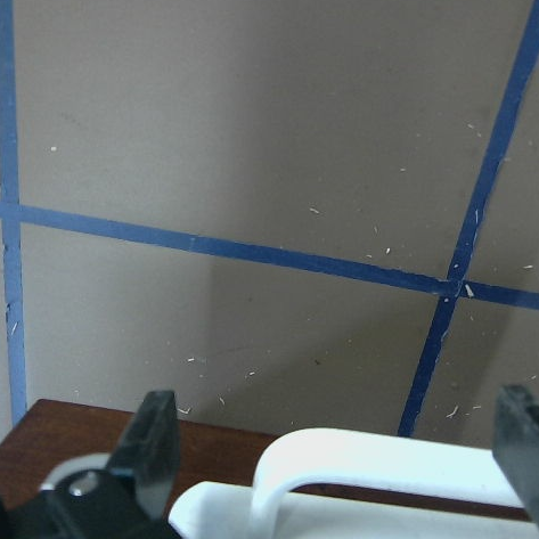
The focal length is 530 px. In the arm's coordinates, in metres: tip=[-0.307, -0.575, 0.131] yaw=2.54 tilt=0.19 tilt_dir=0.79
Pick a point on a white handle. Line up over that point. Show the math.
White handle: at (434, 470)
Spot straight below the gripper: (333, 243)
Gap right in the image: about 0.034 m
Gap up in the image: about -0.036 m
Image right, in the arm's axes = (cos(yaw), sin(yaw)) = (cos(2.54), sin(2.54)) = (-0.824, 0.566)
Image up, in the arm's axes = (-sin(yaw), cos(yaw)) = (-0.566, -0.824)
Move = gap right * image right + gap up * image up = 0.034 * (-0.824, 0.566) + (-0.036) * (-0.566, -0.824) = (-0.008, 0.049) m
Goal = tip + move = (-0.307, -0.575) + (-0.008, 0.049) = (-0.315, -0.526) m
Length of the move = sqrt((-0.008)^2 + 0.049^2) = 0.050 m
Lined up before moving (within 0.02 m)? 0.050 >= 0.02, so no
